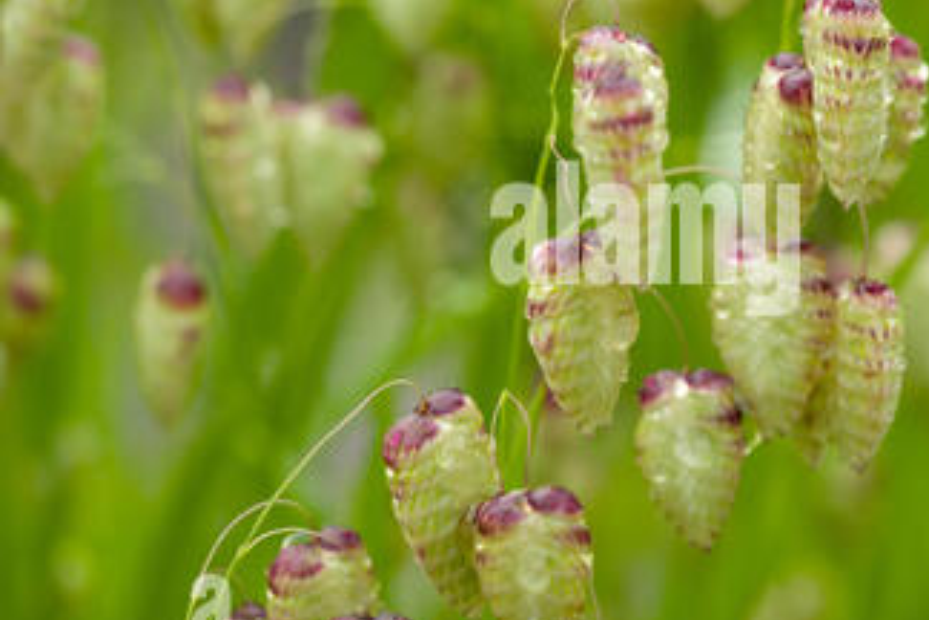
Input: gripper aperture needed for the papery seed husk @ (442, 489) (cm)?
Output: 0.7 centimetres.
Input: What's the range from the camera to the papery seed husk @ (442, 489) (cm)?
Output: 17.5 centimetres.
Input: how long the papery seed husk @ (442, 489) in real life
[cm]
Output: 1.4 centimetres.
